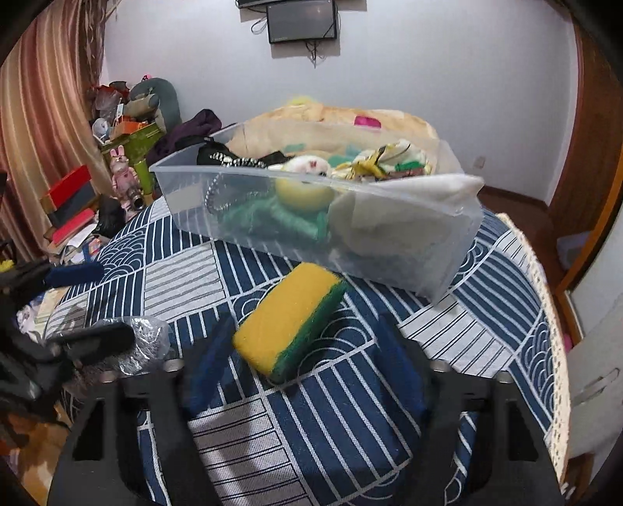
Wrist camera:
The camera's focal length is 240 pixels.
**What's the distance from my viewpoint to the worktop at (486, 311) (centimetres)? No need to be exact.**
roughly 13 centimetres

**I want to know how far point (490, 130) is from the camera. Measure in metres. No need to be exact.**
roughly 1.09 metres

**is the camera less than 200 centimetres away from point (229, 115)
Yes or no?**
yes

